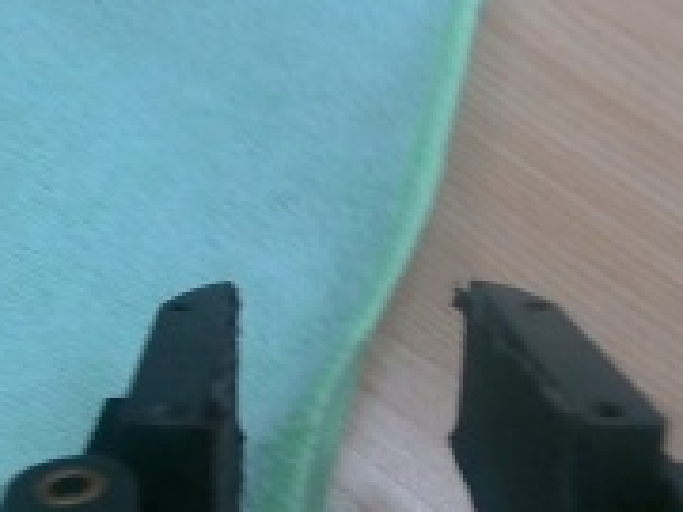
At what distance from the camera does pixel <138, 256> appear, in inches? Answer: 6.5
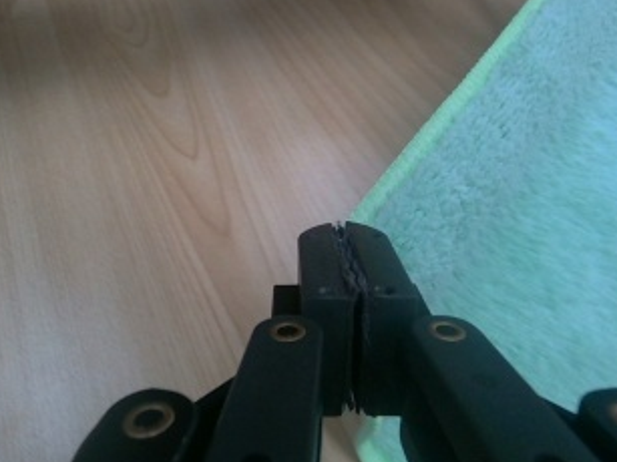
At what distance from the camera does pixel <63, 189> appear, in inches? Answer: 7.2
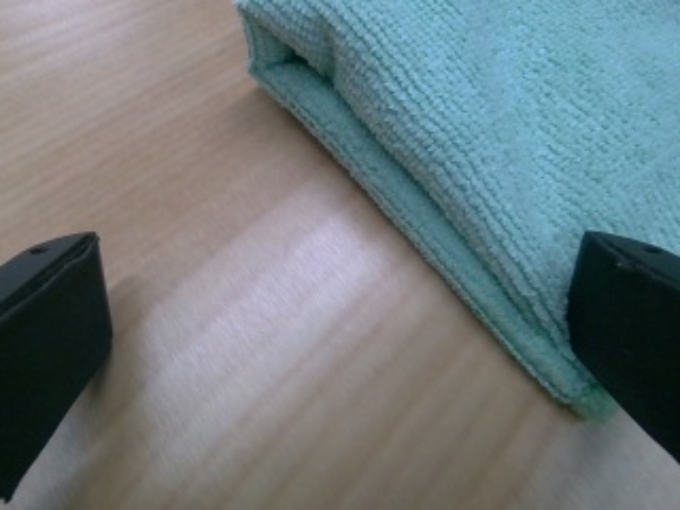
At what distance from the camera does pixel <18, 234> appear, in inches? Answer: 3.8
